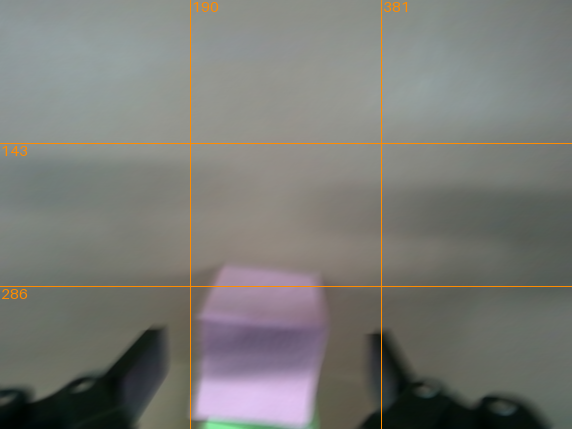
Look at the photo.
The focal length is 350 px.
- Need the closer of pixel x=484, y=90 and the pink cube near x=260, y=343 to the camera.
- The pink cube near x=260, y=343.
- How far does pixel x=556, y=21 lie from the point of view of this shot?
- 18.5 cm.
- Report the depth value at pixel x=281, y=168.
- 20.2 cm.
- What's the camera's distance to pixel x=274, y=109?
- 19.4 cm.
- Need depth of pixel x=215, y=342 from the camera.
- 16.1 cm.
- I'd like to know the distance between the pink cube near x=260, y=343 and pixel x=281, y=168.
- 9.7 cm.
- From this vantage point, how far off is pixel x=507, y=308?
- 22.6 cm.
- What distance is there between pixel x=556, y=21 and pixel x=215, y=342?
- 24.2 cm.
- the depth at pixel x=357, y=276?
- 21.9 cm.
